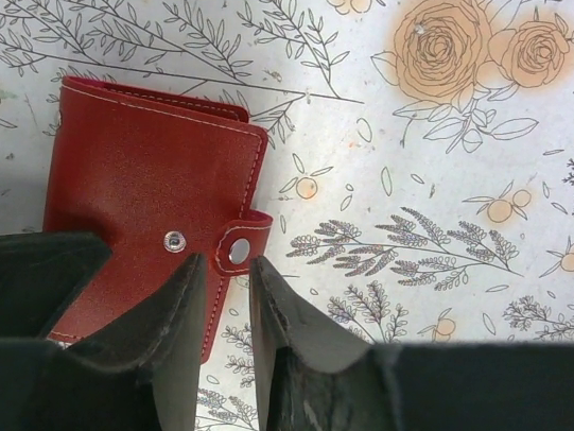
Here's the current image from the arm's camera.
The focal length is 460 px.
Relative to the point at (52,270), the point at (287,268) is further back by 2.1 inches.
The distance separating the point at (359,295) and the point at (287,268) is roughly 1.5 inches.
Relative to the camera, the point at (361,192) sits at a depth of 8.0 inches.
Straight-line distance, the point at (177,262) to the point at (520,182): 6.1 inches.
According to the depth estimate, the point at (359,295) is 8.6 inches from the camera.
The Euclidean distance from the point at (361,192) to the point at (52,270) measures 5.1 inches.
